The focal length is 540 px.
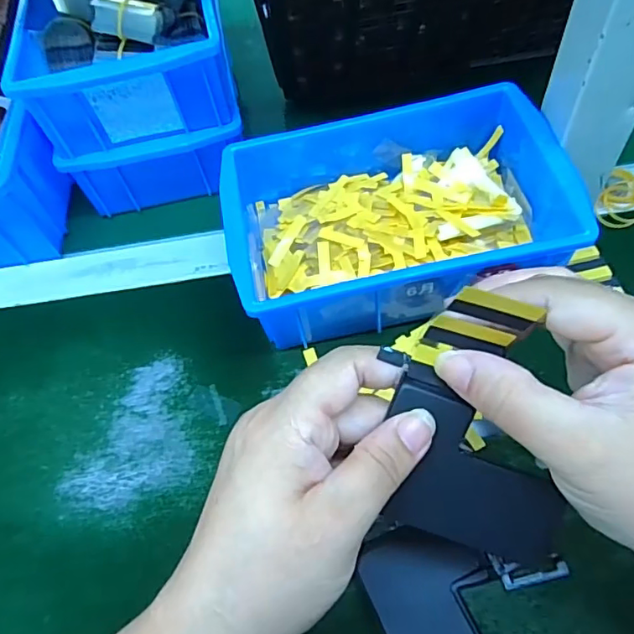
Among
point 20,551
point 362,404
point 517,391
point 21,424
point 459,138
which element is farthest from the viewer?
point 459,138

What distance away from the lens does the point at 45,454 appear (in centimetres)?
32.1

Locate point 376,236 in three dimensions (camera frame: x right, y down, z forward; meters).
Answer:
(0.039, -0.051, 0.346)

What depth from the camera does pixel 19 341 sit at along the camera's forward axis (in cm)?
36.7

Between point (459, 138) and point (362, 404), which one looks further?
point (459, 138)

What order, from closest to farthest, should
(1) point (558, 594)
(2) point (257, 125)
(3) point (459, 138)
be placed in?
(1) point (558, 594) < (3) point (459, 138) < (2) point (257, 125)

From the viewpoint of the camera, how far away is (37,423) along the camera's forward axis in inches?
13.12

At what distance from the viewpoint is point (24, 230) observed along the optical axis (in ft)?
1.235

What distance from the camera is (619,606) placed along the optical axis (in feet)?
0.822

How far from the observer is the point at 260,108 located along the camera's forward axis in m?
0.566

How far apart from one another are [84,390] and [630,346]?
1.005 ft

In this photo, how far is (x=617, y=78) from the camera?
280 mm

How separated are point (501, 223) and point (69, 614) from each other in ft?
1.082

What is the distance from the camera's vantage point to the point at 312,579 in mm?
168

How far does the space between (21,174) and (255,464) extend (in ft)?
0.965

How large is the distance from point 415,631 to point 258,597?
116 mm

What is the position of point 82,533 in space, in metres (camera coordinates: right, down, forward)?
(-0.129, 0.119, 0.295)

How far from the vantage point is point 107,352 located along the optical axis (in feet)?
1.171

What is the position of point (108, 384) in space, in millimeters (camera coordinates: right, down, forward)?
(-133, 43, 344)

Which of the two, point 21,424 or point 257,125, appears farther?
point 257,125

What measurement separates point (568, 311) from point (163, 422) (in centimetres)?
24.1

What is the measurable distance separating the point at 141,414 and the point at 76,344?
0.077 meters

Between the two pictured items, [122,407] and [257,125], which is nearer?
[122,407]
